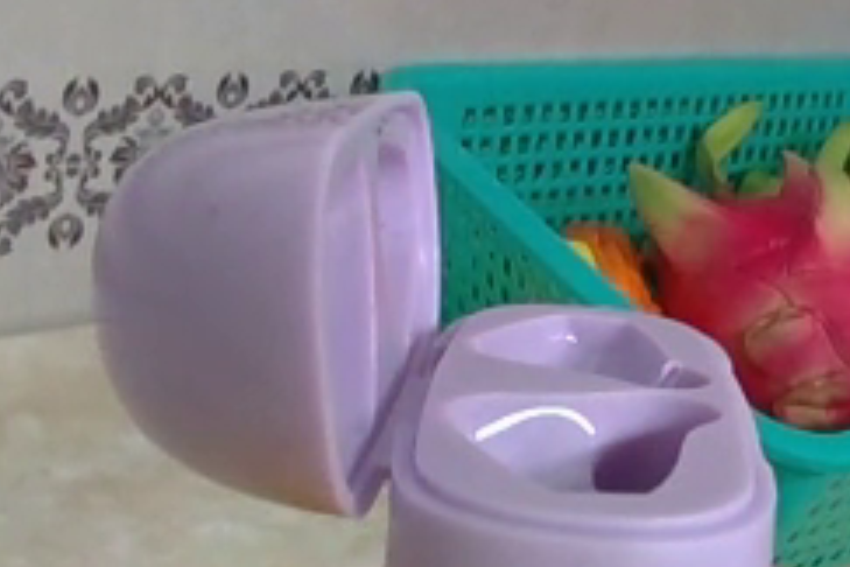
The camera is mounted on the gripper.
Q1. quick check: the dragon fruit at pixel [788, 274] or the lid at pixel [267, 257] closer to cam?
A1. The lid.

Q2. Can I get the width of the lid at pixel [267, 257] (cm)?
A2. 2.2cm.

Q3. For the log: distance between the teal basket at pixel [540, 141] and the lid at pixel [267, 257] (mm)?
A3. 540mm.

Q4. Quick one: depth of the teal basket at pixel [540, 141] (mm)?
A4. 620mm.

